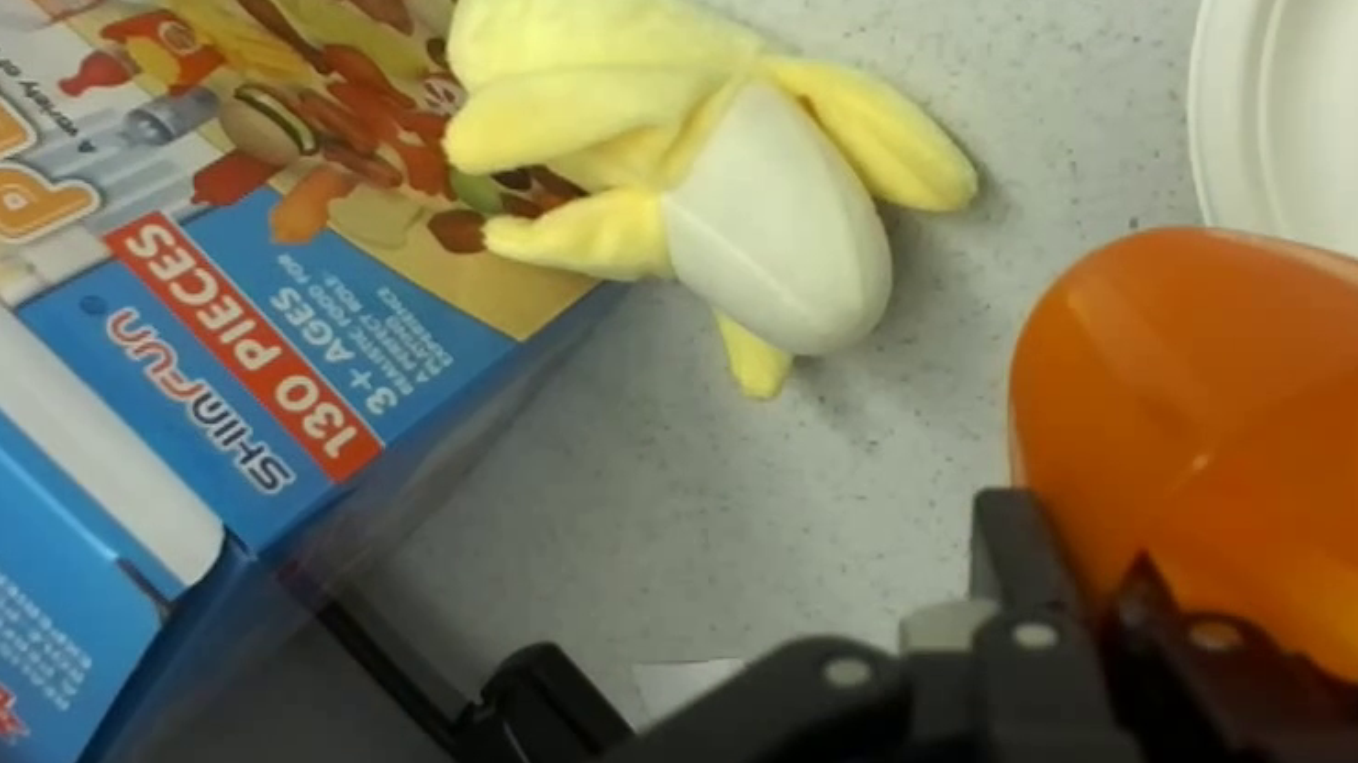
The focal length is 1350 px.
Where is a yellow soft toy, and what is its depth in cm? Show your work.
Pixel: (729, 142)
Opposite edges: (451, 37), (891, 280)
Apparent size = sqrt((891 - 451)^2 + (280 - 37)^2) = 503 px
Physical size: about 12.3 cm
Depth = focal length * physical size / apparent size = 1350 * 12.3 / 503 = 33.0 cm
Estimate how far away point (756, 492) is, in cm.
42.3
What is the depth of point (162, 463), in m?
0.261
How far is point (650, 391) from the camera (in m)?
0.423
